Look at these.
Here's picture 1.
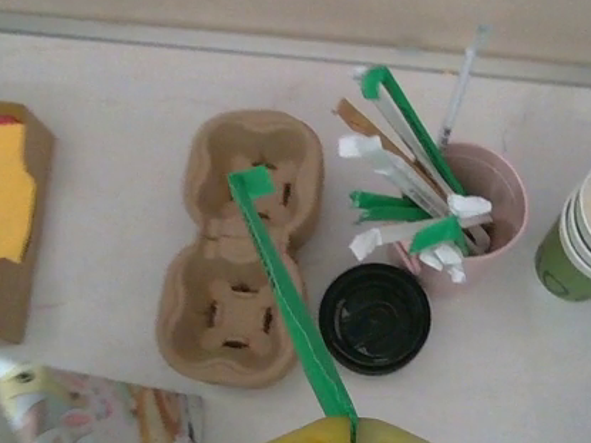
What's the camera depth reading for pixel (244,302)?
approx. 0.458 m

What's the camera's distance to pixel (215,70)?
approx. 0.593 m

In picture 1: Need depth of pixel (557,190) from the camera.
approx. 0.516 m

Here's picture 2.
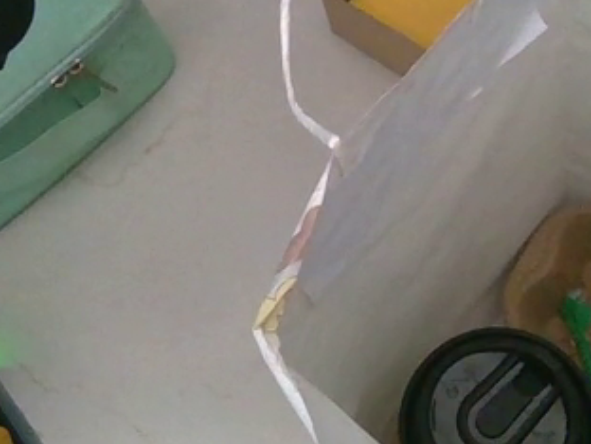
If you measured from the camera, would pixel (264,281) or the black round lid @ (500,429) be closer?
the black round lid @ (500,429)

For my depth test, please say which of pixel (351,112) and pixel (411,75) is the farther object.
pixel (351,112)

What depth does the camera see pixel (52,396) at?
approx. 0.533 m

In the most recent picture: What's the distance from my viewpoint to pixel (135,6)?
approx. 0.597 m

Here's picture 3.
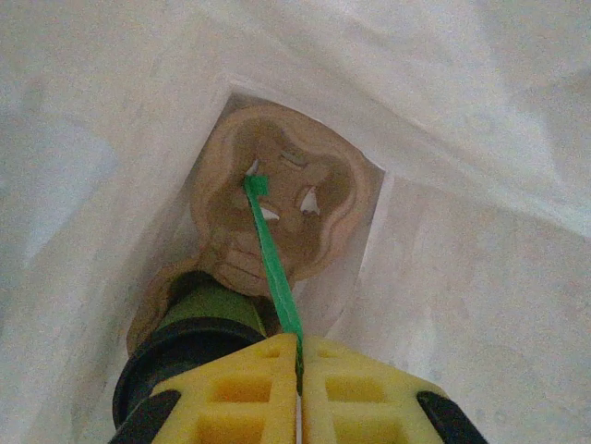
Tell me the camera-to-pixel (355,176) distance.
approx. 0.230 m

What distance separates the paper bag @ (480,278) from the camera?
approx. 0.123 m

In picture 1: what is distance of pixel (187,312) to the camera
approx. 0.428 m

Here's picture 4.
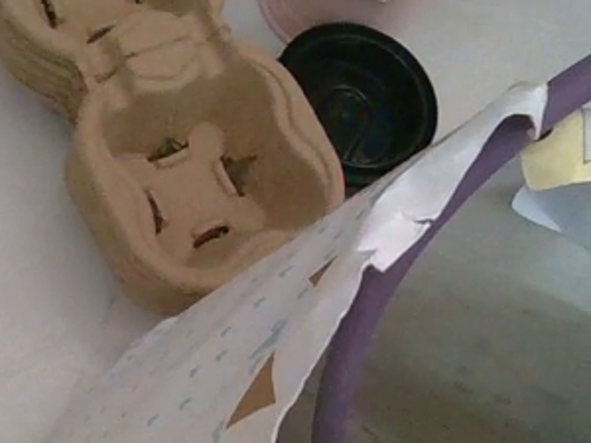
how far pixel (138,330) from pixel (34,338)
approx. 0.051 m

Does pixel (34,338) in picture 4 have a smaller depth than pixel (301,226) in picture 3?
no

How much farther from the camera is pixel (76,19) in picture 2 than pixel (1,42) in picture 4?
0.247 m

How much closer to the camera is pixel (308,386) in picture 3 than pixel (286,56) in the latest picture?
0.350 m

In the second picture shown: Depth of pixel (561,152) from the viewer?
approx. 0.405 m

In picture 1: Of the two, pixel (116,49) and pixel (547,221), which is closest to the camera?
pixel (547,221)

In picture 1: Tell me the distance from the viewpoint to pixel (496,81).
approx. 0.566 m

